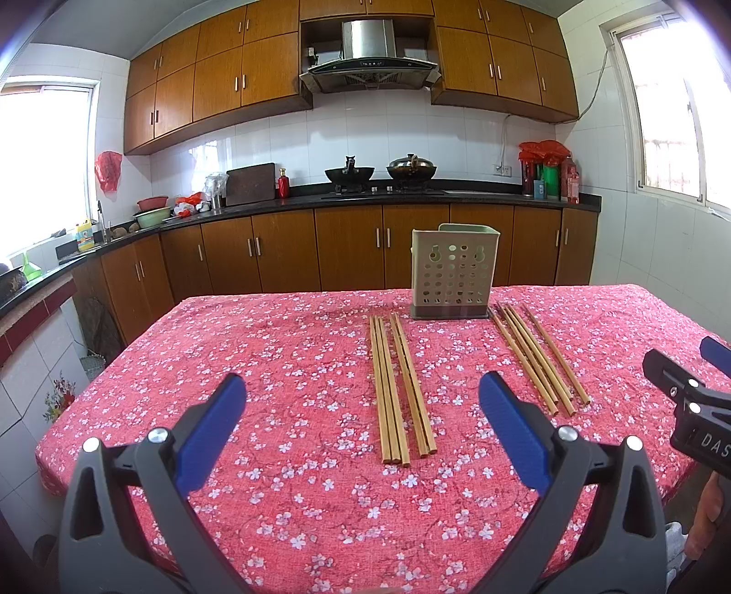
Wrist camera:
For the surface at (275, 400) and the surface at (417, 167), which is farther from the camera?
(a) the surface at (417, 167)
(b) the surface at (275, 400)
(a)
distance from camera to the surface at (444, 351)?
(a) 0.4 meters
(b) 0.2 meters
(a)
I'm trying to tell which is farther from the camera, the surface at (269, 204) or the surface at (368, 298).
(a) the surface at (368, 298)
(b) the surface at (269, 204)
(b)
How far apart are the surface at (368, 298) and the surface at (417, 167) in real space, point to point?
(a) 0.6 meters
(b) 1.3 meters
(b)
